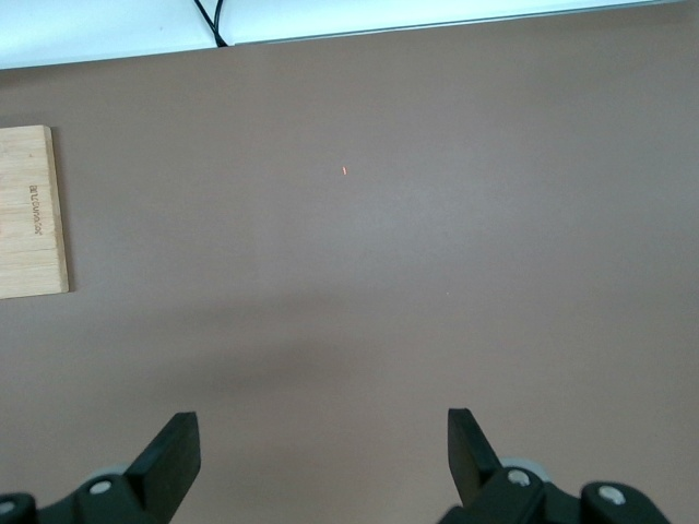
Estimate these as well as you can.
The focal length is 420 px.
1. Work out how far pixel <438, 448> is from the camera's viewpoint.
Approximately 62.3 cm.
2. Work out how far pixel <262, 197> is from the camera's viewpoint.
Approximately 61.0 cm.
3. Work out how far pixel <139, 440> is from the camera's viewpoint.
Approximately 62.3 cm.
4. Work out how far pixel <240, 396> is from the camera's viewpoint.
Approximately 62.2 cm.
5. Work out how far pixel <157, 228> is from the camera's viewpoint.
Approximately 61.2 cm.
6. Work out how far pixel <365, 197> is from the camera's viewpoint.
Approximately 61.0 cm.
